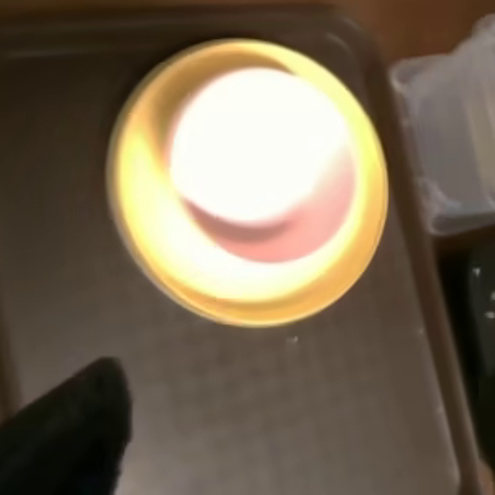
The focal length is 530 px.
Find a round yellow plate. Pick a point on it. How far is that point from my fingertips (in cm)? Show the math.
Where the fingertips would meet: at (293, 389), depth ≈ 9.5 cm
Round yellow plate: at (246, 292), depth ≈ 34.7 cm
Ahead = object depth − fingertip depth = 34.7 − 9.5 = 25.2 cm
Right of the fingertips ≈ -3.3 cm
Down from the fingertips ≈ 2.6 cm
Total distance = √(ahead² + right² + down²) = √(25.2² + (-3.3)² + 2.6²) = 25.5 cm
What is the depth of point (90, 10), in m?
0.34
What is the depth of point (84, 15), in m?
0.33
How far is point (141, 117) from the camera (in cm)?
32.6
